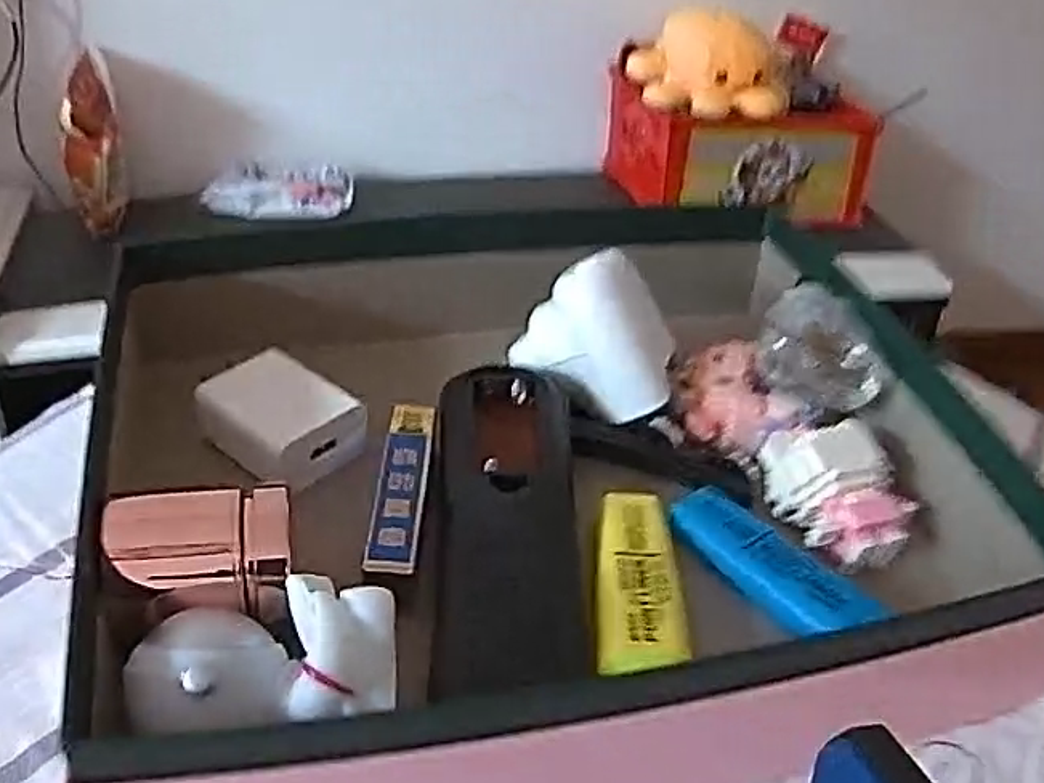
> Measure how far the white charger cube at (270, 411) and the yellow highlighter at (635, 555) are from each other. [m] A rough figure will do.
Roughly 0.13 meters.
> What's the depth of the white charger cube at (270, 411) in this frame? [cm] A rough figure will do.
Roughly 34 centimeters.
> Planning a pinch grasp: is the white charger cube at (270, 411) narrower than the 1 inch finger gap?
No.
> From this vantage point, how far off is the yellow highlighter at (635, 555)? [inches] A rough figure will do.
Somewhere near 12 inches.
